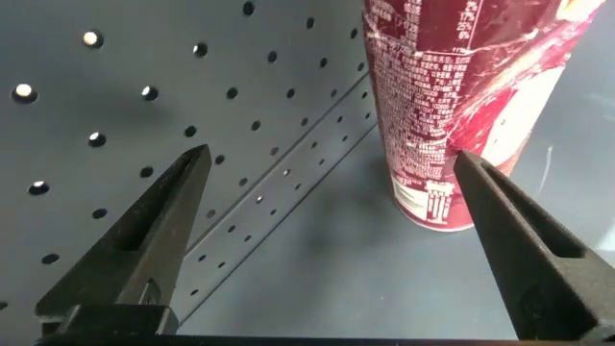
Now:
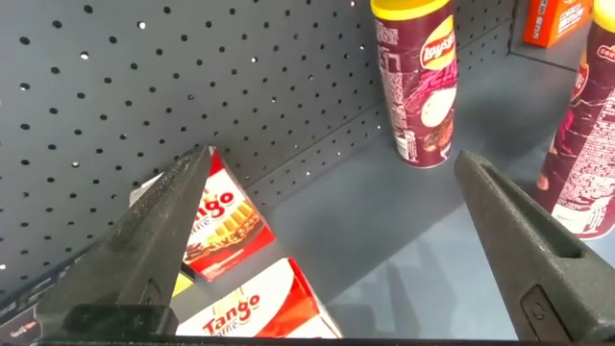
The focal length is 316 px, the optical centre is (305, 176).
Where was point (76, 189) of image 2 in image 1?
out of view
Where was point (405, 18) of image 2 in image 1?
out of view
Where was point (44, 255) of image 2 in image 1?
out of view
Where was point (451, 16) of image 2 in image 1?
out of view
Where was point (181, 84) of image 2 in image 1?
out of view
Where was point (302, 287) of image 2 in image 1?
out of view
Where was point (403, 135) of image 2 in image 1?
[419, 186]
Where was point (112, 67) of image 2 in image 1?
out of view
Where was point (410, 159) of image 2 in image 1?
[429, 219]
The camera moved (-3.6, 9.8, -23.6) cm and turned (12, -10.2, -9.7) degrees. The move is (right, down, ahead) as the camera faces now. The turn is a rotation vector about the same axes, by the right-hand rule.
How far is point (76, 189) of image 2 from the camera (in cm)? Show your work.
In image 1: out of view, so can't triangulate
Depth by eye ≈ 29.7 cm
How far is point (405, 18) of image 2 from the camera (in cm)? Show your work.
In image 1: out of view, so can't triangulate
Depth by eye ≈ 26.4 cm
